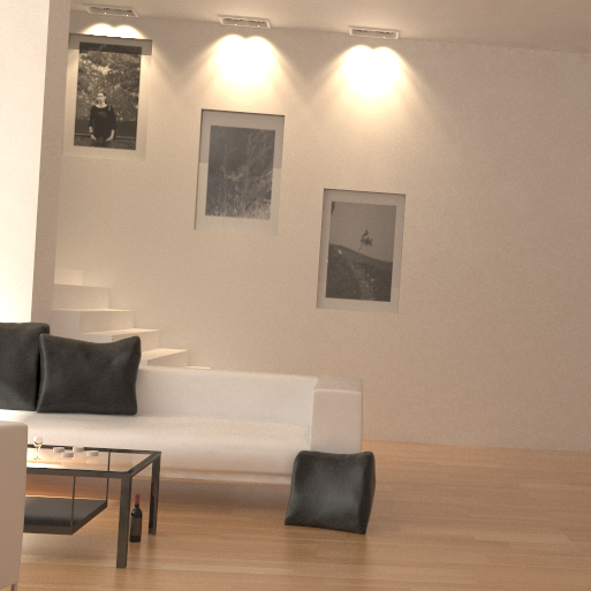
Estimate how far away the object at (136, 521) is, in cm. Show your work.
Opposite edges: (137, 494), (135, 542)
Real span ~ 24.1 cm
Apparent span = sqrt((137 - 135)**2 + (542 - 494)**2) = 48 px
Focal length ~ 1020 px
Distance from the camera = focal length * real span / apparent span = 1020 * 24.1 / 48 = 512.1 cm
